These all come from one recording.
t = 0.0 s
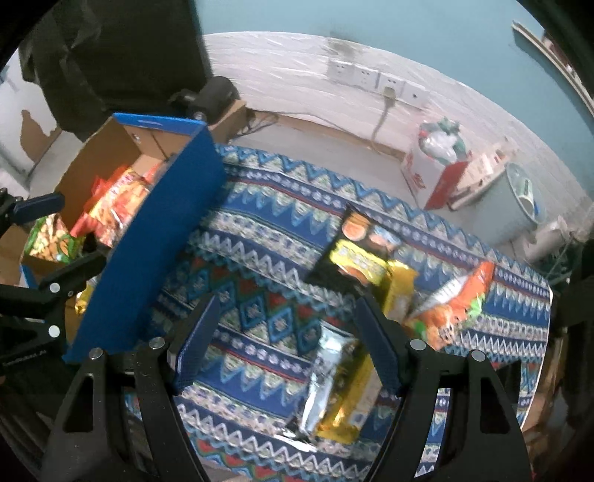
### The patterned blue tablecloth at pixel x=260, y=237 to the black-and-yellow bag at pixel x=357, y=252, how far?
Roughly 11.3 centimeters in a straight line.

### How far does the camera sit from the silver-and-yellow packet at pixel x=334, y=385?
Approximately 20.1 centimeters.

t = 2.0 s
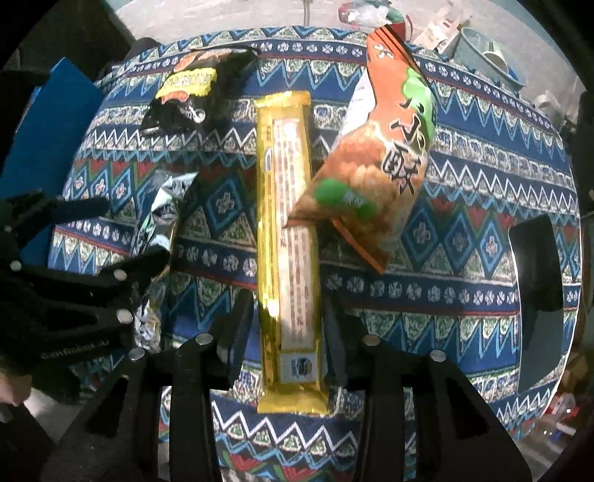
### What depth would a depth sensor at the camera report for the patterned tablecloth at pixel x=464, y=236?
Looks like 13.4 centimeters.

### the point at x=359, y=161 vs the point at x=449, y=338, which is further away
I think the point at x=449, y=338.

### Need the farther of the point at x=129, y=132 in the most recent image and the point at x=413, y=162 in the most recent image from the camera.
The point at x=129, y=132 in the most recent image, I'd say.

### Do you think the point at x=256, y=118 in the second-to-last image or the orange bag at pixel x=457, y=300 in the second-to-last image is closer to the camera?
The orange bag at pixel x=457, y=300 in the second-to-last image, I think.

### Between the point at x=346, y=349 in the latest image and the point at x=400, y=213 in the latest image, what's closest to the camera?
Looks like the point at x=346, y=349 in the latest image.

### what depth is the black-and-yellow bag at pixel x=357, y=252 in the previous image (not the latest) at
Roughly 24.3 centimeters from the viewpoint.

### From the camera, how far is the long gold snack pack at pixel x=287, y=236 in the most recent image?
Depth: 10.4 centimeters.

